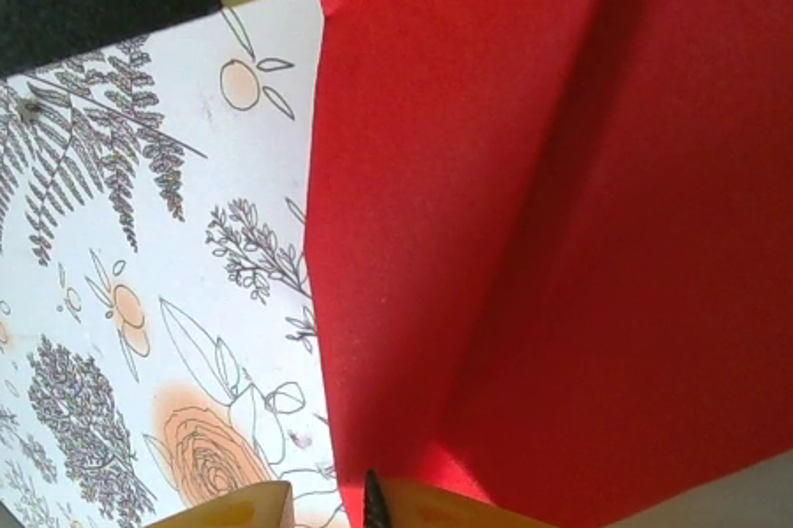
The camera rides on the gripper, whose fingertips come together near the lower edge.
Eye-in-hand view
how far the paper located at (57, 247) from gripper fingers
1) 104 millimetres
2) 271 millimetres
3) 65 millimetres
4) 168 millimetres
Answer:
1) 104 millimetres
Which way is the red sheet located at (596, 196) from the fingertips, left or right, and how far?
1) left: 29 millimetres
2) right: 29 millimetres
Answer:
2) right: 29 millimetres
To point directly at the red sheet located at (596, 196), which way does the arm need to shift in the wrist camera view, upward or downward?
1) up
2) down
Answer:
1) up
